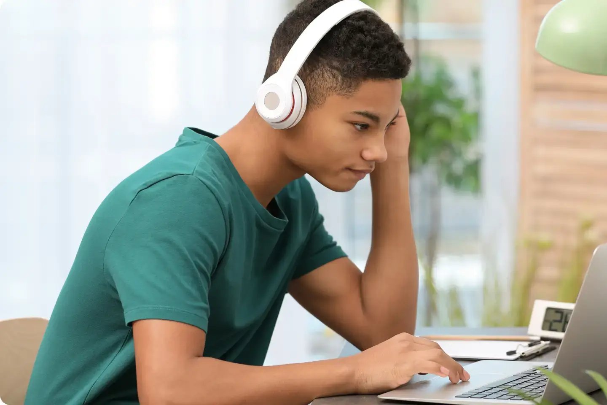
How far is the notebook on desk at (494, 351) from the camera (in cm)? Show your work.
Edges: (440, 347), (553, 348)
True size ≈ 15.9 cm
Apparent size = √((553 - 440)² + (348 - 347)²) = 113 px
Focal length ≈ 2090 px
Depth = focal length × true size / apparent size = 2090 × 15.9 / 113 = 294.1 cm
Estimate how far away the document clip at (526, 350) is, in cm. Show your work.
Edges: (505, 353), (554, 347)
True size ≈ 6.9 cm
Apparent size = √((554 - 505)² + (353 - 347)²) = 49 px
Depth = focal length × true size / apparent size = 2090 × 6.9 / 49 = 294.3 cm
